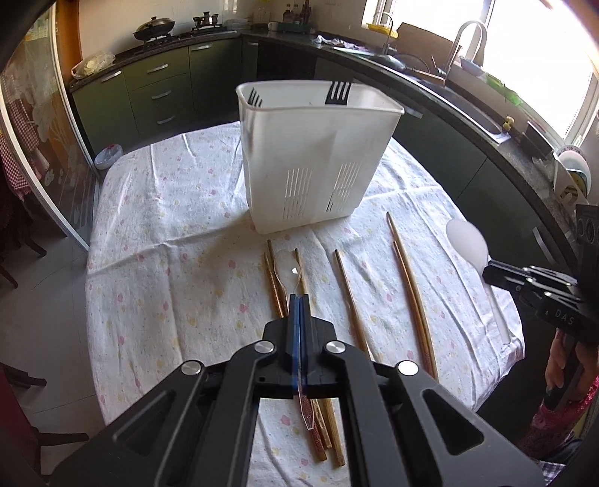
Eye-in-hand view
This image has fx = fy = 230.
In this image, the depth of the floral tablecloth near column 160, row 233 is roughly 247 millimeters.
Comparing how far point column 466, row 153 and point column 169, row 122 are from the camera, the nearer is point column 466, row 153.
The camera is separated from point column 293, row 355 by 80 millimeters.
The camera depth at point column 161, row 112 is 1260 millimeters.
When point column 307, row 440 and point column 110, row 191 are compared by distance to the camera, the closer is point column 307, row 440.
